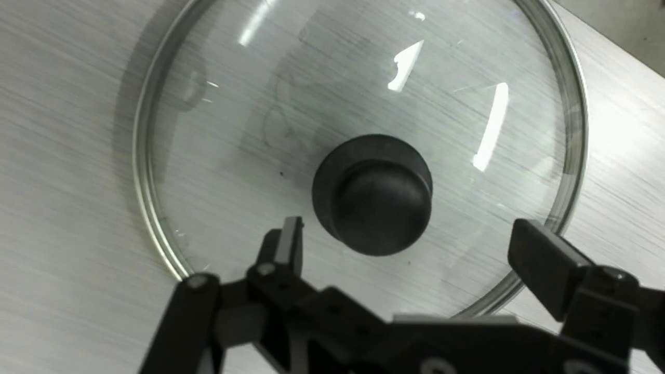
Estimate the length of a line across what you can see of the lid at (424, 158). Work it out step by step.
Actual span ≈ 26.2 cm
Edge pixels: (134, 158), (584, 158)
Span in the image = 584 - 134 = 450 px
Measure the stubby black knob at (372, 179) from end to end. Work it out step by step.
Actual span ≈ 5.8 cm
Edge pixels: (372, 134), (372, 255)
Span in the image = 255 - 134 = 121 px
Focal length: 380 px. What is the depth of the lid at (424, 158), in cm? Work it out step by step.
Distance from the camera = focal length * actual span / span in the image = 380 * 26.2 / 450 = 22.1 cm
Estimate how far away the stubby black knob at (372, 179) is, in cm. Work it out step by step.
Distance from the camera = focal length * actual span / span in the image = 380 * 5.8 / 121 = 18.2 cm
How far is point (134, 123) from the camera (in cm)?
20.7
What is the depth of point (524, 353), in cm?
8.7
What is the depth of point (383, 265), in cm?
24.6
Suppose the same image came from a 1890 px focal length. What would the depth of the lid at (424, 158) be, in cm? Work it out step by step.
Distance from the camera = focal length * actual span / span in the image = 1890 * 26.2 / 450 = 110.0 cm
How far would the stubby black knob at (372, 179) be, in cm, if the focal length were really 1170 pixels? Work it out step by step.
Distance from the camera = focal length * actual span / span in the image = 1170 * 5.8 / 121 = 56.1 cm
